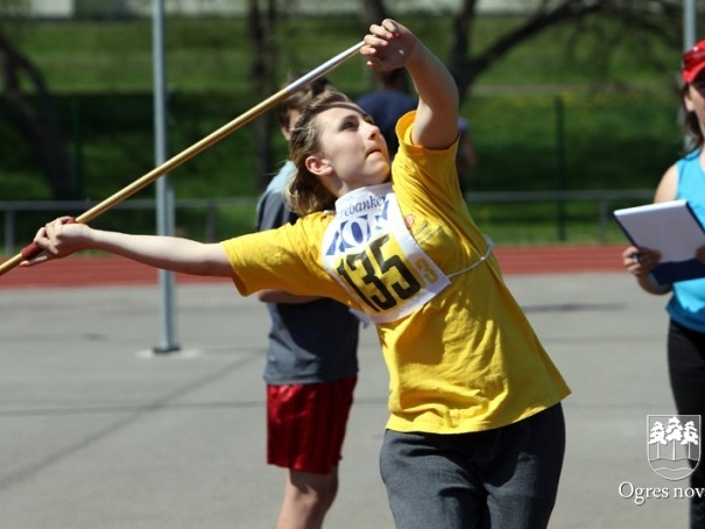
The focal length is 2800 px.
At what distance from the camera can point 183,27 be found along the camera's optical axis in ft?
169

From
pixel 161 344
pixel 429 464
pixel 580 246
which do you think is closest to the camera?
pixel 429 464

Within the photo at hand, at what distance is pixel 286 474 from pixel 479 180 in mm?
34716

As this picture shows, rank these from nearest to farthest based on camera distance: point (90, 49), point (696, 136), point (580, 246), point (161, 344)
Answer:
point (696, 136) → point (161, 344) → point (580, 246) → point (90, 49)

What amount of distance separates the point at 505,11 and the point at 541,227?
17.8m

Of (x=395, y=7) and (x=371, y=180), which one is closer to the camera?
(x=371, y=180)

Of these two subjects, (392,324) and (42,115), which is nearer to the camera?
(392,324)

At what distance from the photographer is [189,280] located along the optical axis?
30.9 meters

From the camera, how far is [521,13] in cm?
5577

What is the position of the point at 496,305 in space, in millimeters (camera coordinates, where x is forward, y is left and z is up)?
(6866, -355, -102)

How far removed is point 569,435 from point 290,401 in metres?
5.01

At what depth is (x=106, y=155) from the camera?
163 ft

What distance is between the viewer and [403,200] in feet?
22.3

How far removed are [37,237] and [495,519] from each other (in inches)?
55.2

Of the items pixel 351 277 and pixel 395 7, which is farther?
pixel 395 7

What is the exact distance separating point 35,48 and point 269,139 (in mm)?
27332

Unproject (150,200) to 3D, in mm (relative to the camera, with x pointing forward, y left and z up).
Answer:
(40169, 2896, 912)

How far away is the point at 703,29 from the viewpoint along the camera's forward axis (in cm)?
4441

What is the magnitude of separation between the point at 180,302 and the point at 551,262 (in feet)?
29.1

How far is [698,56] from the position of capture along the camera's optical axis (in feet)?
30.5

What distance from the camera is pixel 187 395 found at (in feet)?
55.0

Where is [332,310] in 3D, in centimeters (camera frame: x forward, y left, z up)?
(956, 7, -16)

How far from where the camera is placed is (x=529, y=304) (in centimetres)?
2456
